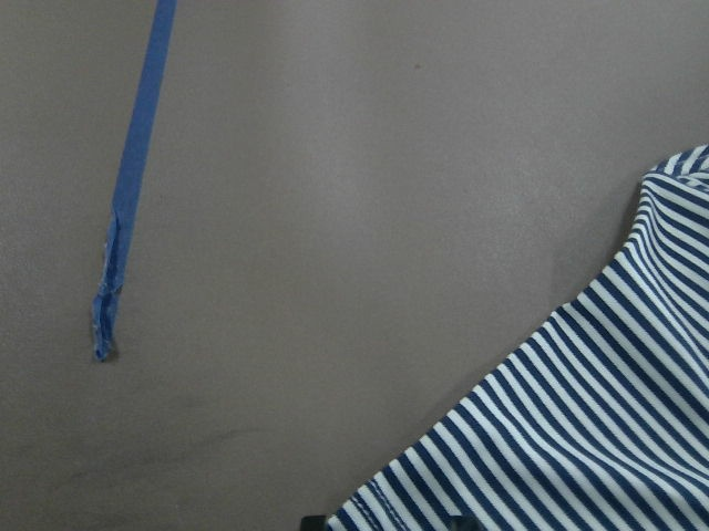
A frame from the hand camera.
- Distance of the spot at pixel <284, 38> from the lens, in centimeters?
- approx. 24.7 centimeters
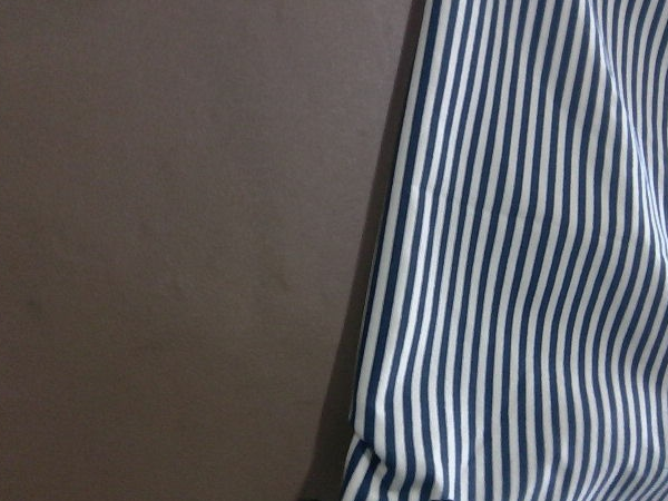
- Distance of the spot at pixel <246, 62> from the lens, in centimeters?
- approx. 16.0 centimeters
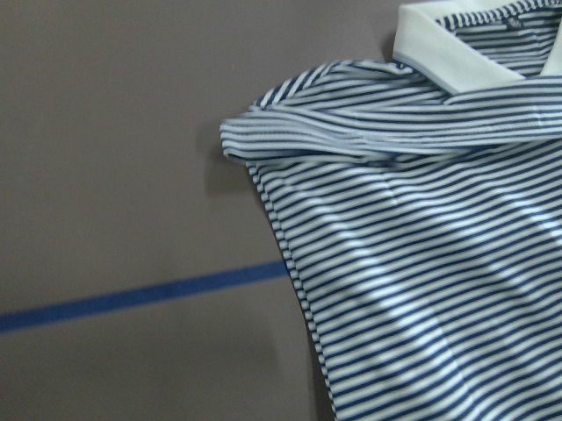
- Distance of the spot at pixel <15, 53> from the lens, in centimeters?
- approx. 25.5 centimeters
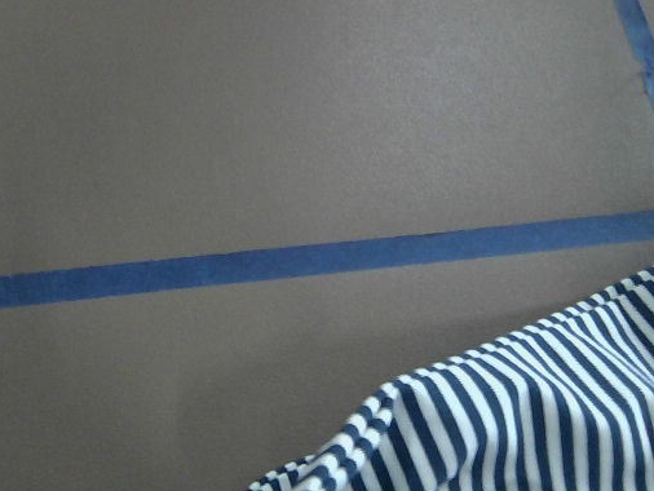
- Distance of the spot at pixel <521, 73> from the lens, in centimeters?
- approx. 21.5 centimeters
